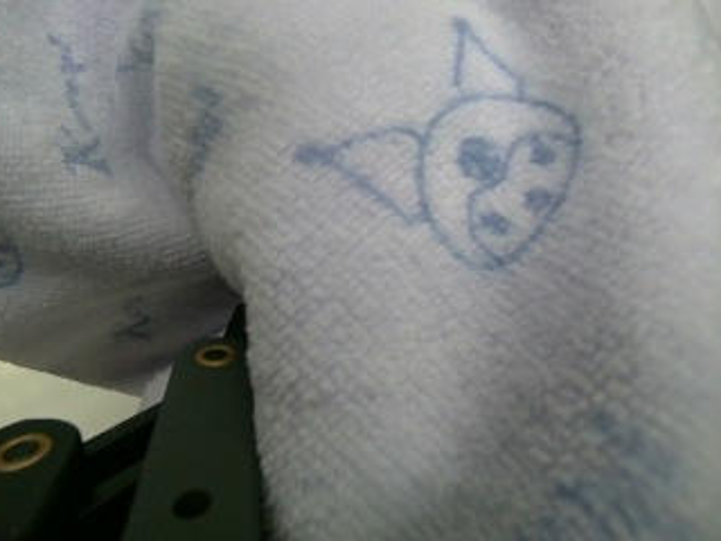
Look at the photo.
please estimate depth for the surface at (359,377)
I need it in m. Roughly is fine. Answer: 0.06
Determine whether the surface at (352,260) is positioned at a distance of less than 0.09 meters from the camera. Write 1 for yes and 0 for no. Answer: 1
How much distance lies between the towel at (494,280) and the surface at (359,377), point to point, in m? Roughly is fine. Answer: 0.02
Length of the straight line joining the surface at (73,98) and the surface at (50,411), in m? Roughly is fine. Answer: 0.24
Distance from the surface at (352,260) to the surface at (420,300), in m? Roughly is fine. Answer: 0.01
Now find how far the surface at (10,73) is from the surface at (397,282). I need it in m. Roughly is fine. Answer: 0.06
